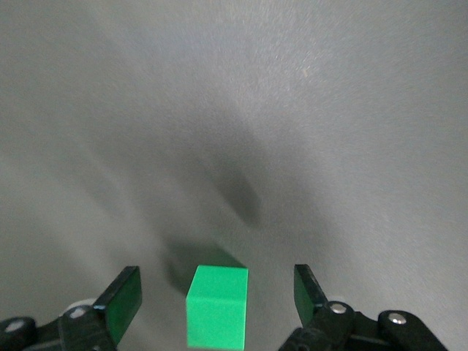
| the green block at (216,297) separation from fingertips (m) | 0.008 |
